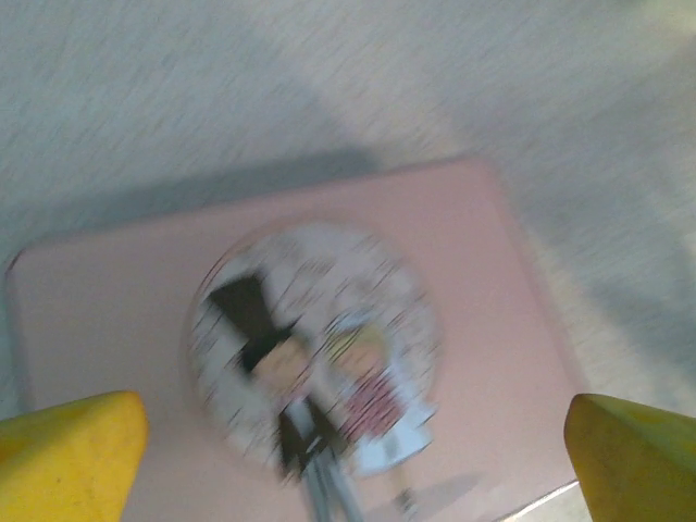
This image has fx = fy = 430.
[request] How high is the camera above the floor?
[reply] Approximately 276 mm.
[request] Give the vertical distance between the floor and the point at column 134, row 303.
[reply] Approximately 85 mm.
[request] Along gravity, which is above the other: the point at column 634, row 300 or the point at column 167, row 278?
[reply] The point at column 167, row 278.
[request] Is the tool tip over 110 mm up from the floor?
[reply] Yes.
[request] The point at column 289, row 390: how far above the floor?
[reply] Approximately 85 mm.
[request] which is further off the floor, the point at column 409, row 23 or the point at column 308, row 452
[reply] The point at column 308, row 452.
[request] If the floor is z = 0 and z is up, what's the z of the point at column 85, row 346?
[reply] Approximately 85 mm.
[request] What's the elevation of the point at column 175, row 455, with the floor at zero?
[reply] Approximately 85 mm.
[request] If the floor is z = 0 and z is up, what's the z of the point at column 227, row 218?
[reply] Approximately 85 mm.
